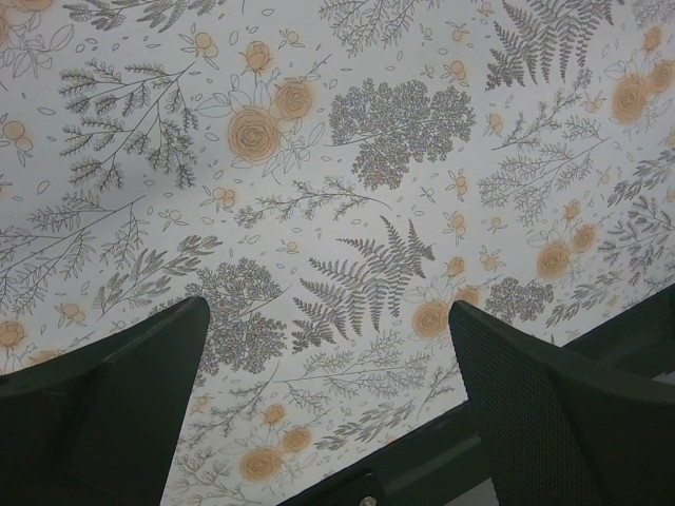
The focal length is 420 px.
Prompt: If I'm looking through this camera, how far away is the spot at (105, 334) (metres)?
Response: 0.322 metres.

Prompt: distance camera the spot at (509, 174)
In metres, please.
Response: 0.385 metres.

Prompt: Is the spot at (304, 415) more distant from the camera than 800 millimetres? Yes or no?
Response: No.

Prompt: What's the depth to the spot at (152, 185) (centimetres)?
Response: 30.3 centimetres.

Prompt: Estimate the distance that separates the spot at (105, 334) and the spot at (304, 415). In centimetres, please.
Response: 19.1 centimetres.

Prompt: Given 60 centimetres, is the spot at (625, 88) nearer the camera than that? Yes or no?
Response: Yes.

